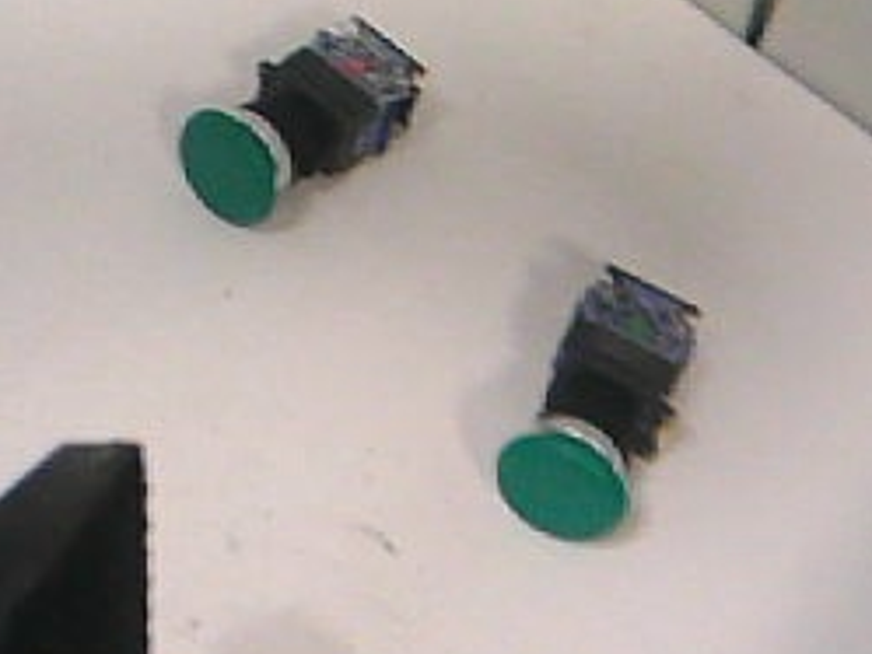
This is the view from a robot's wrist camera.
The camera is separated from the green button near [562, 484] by 476 mm.
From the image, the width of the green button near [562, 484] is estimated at 38 mm.
